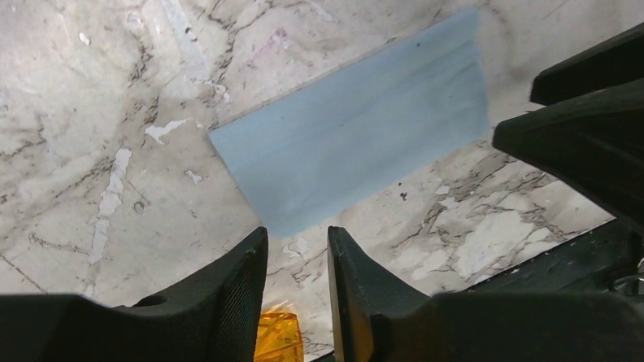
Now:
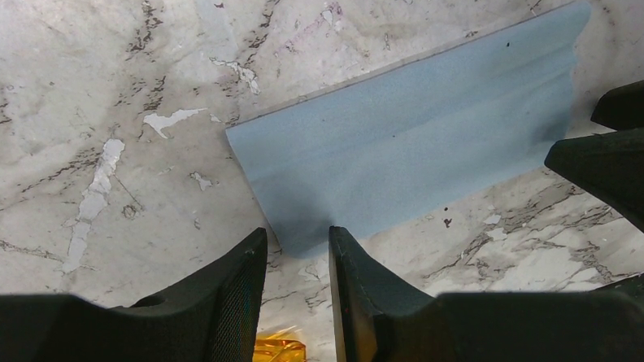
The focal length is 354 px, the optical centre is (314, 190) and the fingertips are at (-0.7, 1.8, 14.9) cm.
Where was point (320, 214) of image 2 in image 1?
[293, 197]
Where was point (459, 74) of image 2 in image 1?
[386, 71]
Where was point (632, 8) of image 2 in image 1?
[516, 7]
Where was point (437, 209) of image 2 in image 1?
[392, 185]
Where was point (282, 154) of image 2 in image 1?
[255, 149]
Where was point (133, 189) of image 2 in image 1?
[141, 188]
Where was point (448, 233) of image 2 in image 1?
[406, 205]
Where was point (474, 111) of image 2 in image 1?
[405, 99]
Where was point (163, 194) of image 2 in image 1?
[164, 190]
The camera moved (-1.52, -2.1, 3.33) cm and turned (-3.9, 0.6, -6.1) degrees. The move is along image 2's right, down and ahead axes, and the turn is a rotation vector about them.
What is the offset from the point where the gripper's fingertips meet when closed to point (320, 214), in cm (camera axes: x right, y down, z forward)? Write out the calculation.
In image 1: (293, 197)
Lens distortion: small
With the camera's turn undone = (293, 197) rotated by (3.9, -0.6, 6.1) degrees = (290, 170)
Disparity in y = 170 - 214 = -44 px
Pixels from centre = 170 - 190 = -20 px
Depth = (focal length * move down - pixels from centre * move ahead) / disparity = (354 * (-2.1) - (-20) * 3.33) / (-44) = (-743.4 - (-66.6)) / (-44) = -676.8 / (-44) = 15.4 cm
Right of the camera = (x - centre x) * depth / focal length = (320 - 314) * 15.4 / 354 = 0.3 cm
Down from the camera = (y - centre y) * depth / focal length = (214 - 190) * 15.4 / 354 = 1.0 cm
Offset = (right, down, depth) - fingertips = (0.3, 1.0, 15.4) - (-0.7, 1.8, 14.9) = (1.0, -0.8, 0.5) cm
Between the fingers? maybe
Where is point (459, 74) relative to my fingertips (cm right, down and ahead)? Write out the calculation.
In image 1: (386, 71)
Lens distortion: small
With the camera's turn undone = (386, 71) rotated by (3.9, -0.6, 6.1) degrees = (398, 52)
Disparity in x = 398 - 459 = -61 px
Pixels from centre = 398 - 314 = 84 px
Depth = (focal length * move right - pixels from centre * move ahead) / disparity = (354 * (-1.52) - 84 * 3.33) / (-61) = (-538.08 - 279.72) / (-61) = -817.8 / (-61) = 13.4 cm
Right of the camera = (x - centre x) * depth / focal length = (459 - 314) * 13.4 / 354 = 5.5 cm
Down from the camera = (y - centre y) * depth / focal length = (74 - 190) * 13.4 / 354 = -4.4 cm
Offset = (right, down, depth) - fingertips = (5.5, -4.4, 13.4) - (-0.7, 1.8, 14.9) = (6.2, -6.2, -1.5) cm
Between the fingers? no
